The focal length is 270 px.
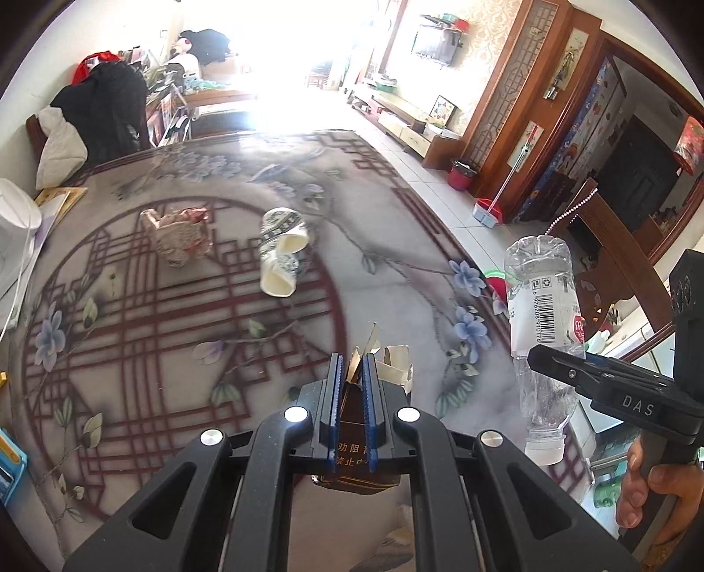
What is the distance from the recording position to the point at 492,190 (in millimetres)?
2023

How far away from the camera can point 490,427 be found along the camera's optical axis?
0.780 feet

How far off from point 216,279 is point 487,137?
2.545 meters

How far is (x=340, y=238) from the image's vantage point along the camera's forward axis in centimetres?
34.6

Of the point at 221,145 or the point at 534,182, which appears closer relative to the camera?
the point at 221,145

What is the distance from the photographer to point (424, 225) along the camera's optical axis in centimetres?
41.1

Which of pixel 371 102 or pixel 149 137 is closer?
pixel 149 137

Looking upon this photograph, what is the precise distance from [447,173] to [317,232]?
2550mm

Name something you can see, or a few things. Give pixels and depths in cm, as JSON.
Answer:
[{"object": "torn carton", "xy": [352, 440], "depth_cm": 9.6}, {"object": "wrapper", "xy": [180, 235], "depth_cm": 23.5}, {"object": "table", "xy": [131, 330], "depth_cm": 20.7}]

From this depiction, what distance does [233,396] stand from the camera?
0.206 m

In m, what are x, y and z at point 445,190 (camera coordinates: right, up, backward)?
(0.805, 0.923, -2.129)

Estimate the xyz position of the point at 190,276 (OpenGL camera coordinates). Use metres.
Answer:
(-0.180, 0.023, -0.262)

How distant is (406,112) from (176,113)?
86.87 inches

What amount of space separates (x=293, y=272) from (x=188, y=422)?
180mm

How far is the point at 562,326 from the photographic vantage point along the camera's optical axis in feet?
0.466

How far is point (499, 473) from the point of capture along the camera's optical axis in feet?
0.156

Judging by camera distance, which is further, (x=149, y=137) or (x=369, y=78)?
(x=369, y=78)

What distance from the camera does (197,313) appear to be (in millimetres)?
240
